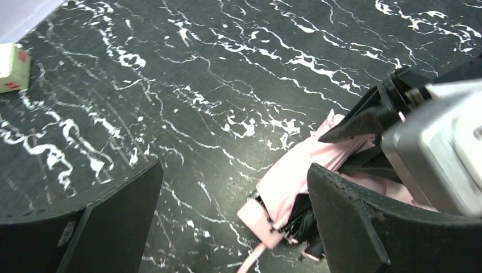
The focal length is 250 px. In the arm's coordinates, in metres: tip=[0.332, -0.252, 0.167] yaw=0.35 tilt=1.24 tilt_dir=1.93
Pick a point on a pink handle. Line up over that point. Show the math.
Pink handle: at (258, 219)
Going straight down, the gripper lands at: (239, 199)
Gap right in the image ≈ 0.020 m
Gap up in the image ≈ -0.024 m
Image right, in the arm's axes = (cos(yaw), sin(yaw)) = (cos(0.35), sin(0.35)) = (0.939, 0.343)
Image up, in the arm's axes = (-sin(yaw), cos(yaw)) = (-0.343, 0.939)
Move = gap right * image right + gap up * image up = 0.020 * (0.939, 0.343) + (-0.024) * (-0.343, 0.939) = (0.027, -0.016) m
Target = tip + move = (0.332, -0.252) + (0.027, -0.016) = (0.359, -0.268) m
Length of the move = sqrt(0.027^2 + (-0.016)^2) = 0.031 m
Lined up before moving (within 0.02 m)? 0.031 >= 0.02, so no
